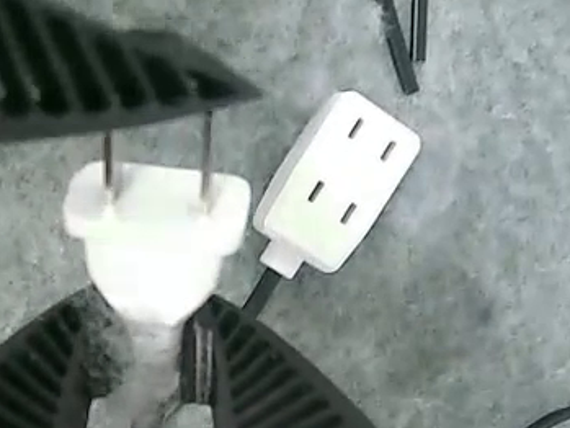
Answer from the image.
Given 23 cm, is the held plug at (155,226) nearer the camera than that?
yes

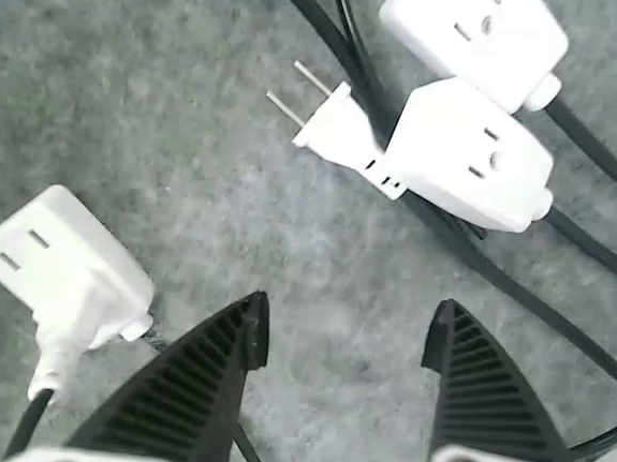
Given 10 cm, is the two-prong plug at (338,129) nearer the camera than that?
no

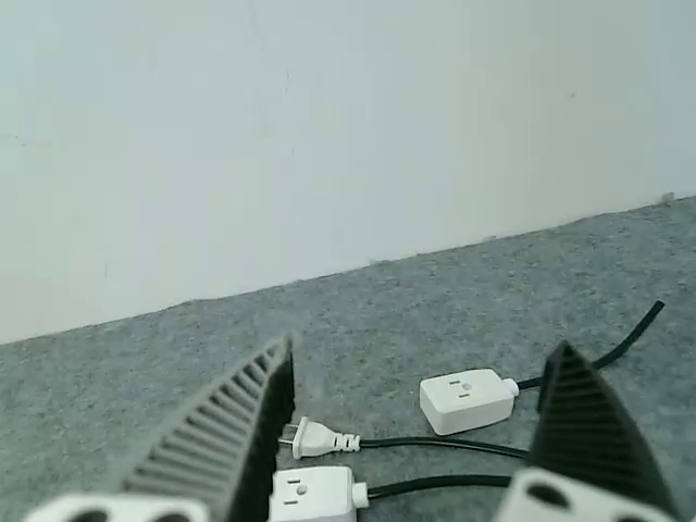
Given 19 cm, is the plug at (314,438) nearer the camera than that?
no

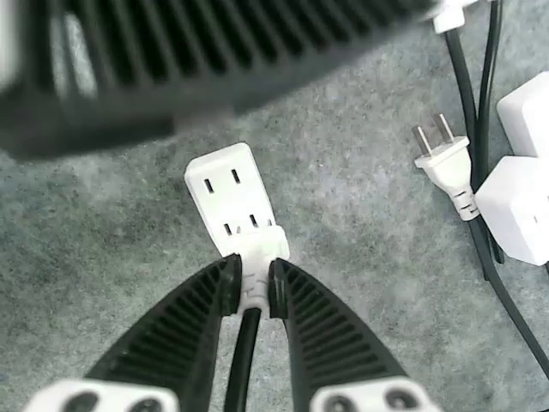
Given 9 cm, is the loose plug at (446,166) nearer the camera than that?
no

